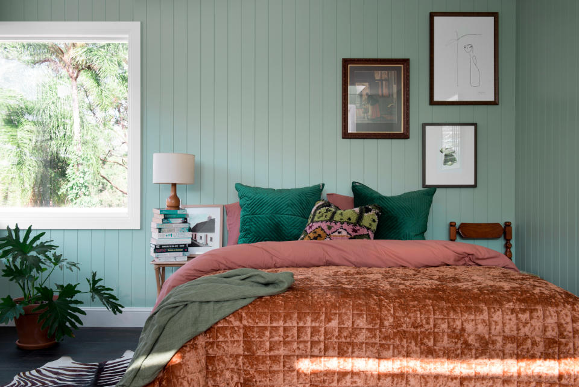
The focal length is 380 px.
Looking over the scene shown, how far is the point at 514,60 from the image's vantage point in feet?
10.5

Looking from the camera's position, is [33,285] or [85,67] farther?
[85,67]

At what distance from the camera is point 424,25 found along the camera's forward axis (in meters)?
3.18

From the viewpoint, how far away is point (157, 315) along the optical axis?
137 cm

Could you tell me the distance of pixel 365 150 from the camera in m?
3.18

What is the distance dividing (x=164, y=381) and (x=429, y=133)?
273 cm

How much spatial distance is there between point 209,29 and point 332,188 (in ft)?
5.46

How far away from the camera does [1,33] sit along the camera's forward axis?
312 centimetres

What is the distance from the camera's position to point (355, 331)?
135 centimetres

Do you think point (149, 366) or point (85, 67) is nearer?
point (149, 366)

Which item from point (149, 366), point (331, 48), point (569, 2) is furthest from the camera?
point (331, 48)

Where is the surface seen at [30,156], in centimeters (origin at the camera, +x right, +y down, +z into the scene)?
(-221, -31, 324)

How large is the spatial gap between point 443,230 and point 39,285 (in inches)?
130

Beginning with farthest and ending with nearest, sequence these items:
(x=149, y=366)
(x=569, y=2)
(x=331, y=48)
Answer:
(x=331, y=48), (x=569, y=2), (x=149, y=366)

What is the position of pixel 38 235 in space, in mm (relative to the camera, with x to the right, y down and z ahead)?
(-1786, 297, 2705)

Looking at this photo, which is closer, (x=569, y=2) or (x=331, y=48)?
(x=569, y=2)

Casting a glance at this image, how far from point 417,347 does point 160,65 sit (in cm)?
287

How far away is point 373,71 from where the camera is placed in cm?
315

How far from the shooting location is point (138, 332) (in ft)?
9.66

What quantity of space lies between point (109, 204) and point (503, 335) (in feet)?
9.97

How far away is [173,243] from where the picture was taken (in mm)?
2795

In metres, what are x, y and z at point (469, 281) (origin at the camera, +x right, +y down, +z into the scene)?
(0.78, 0.38, 1.65)

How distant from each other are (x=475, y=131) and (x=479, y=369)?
2.34 metres
